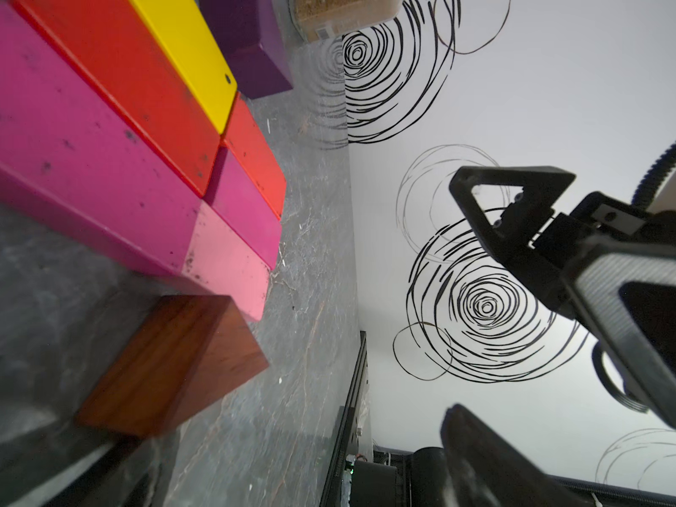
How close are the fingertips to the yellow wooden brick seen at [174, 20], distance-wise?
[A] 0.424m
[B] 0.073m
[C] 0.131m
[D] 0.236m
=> [C] 0.131m
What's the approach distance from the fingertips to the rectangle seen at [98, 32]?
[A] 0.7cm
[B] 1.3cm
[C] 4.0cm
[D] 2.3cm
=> [D] 2.3cm
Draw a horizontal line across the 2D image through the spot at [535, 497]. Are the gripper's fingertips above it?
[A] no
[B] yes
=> [B] yes
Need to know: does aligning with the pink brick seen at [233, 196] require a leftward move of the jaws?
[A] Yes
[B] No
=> [A] Yes
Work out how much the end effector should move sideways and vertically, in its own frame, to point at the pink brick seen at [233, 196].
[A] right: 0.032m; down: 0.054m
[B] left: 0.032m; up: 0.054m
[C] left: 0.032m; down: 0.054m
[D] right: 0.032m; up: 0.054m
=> [B] left: 0.032m; up: 0.054m
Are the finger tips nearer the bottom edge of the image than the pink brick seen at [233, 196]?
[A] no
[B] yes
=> [B] yes
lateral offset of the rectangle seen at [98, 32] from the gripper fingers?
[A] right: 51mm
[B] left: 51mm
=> [B] left: 51mm
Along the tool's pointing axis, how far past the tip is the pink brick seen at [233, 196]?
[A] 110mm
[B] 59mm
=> [B] 59mm
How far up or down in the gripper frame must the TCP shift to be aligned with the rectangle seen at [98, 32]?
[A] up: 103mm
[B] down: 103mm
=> [A] up: 103mm
